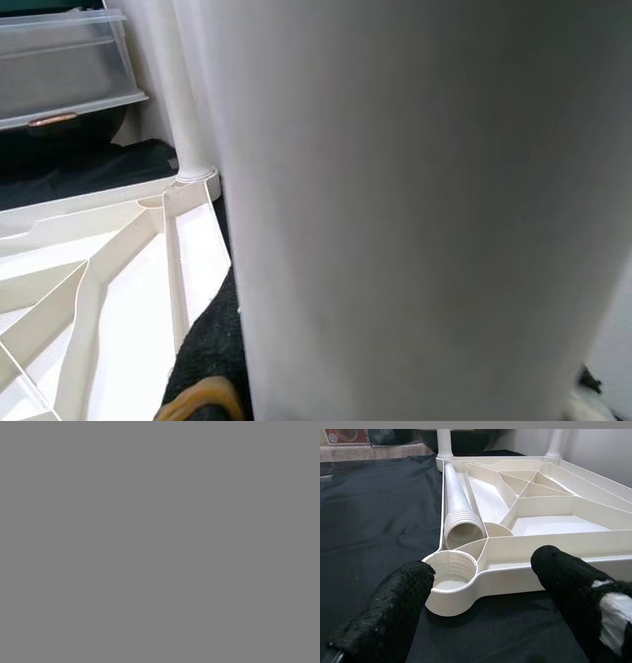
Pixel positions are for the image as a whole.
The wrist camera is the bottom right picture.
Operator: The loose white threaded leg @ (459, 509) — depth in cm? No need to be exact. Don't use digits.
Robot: Twenty-four centimetres.
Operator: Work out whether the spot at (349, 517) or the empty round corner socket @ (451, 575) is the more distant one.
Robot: The spot at (349, 517).
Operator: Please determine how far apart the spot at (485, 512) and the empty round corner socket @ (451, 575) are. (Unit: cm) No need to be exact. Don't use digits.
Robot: Eighteen centimetres.
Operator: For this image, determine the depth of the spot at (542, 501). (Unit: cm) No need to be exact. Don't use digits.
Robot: Thirty-two centimetres.
